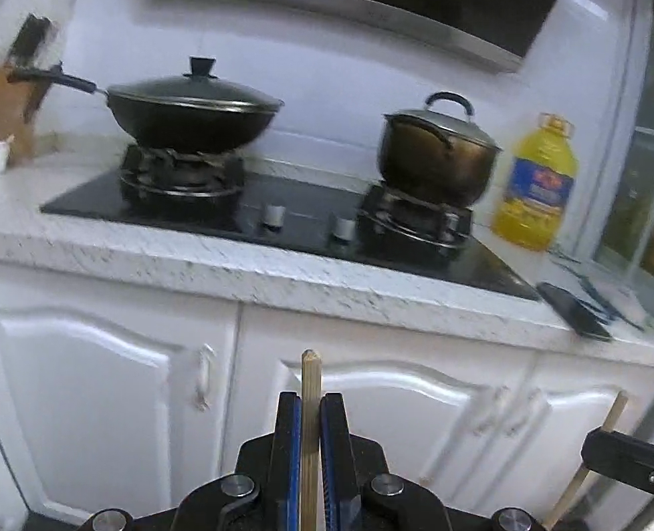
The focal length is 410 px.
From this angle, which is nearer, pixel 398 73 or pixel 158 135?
pixel 158 135

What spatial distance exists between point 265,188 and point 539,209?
0.650 metres

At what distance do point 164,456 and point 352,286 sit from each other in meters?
0.423

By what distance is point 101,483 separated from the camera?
60.5 cm

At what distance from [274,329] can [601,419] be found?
0.686m

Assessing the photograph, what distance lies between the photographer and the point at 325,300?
0.466 metres

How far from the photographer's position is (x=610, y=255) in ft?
3.204

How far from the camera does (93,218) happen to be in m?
0.479

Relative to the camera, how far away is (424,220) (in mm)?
744

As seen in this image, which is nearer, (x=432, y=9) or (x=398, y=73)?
(x=432, y=9)

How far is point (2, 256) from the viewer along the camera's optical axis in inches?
15.72

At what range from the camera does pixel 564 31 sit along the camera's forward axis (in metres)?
0.879

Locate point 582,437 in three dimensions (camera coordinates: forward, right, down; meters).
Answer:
(0.673, 0.534, 0.336)

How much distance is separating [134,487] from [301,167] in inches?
31.40

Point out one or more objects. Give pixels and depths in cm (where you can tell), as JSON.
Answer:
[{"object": "wok", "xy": [190, 108], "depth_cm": 56.8}, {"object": "oil bottle", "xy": [536, 184], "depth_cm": 89.4}, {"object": "wooden chopstick", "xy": [311, 513]}, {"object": "pot", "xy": [437, 150], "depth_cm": 64.4}]

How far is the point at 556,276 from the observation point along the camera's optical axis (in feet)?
2.537

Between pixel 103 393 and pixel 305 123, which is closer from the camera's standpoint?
pixel 103 393

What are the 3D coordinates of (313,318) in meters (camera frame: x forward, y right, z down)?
(0.500, -0.017, 0.064)
